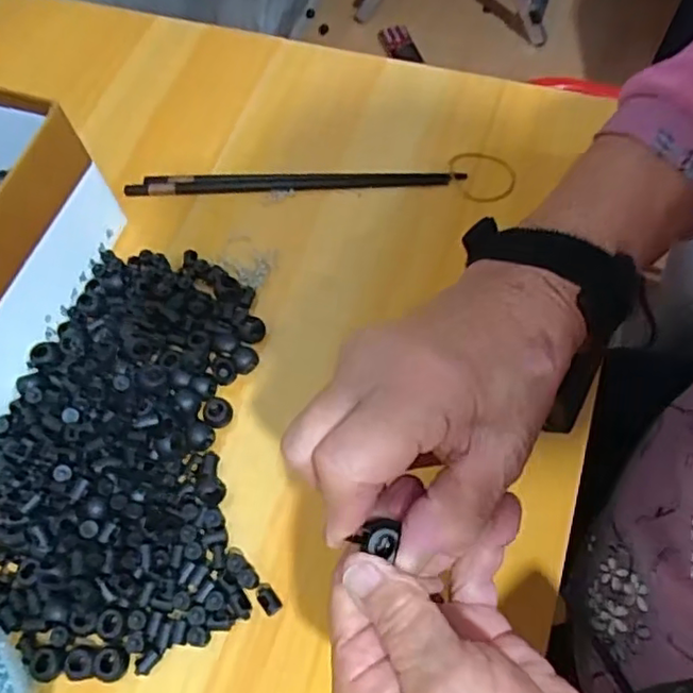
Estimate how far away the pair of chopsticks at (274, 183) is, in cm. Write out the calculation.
Endpoints: (123, 187), (467, 177)
Physical span: about 25.2 cm
Span in the image = sqrt((467 - 123)^2 + (187 - 177)^2) = 344 px
Focal length: about 650 px
Distance = focal length * physical span / span in the image = 650 * 25.2 / 344 = 47.6 cm
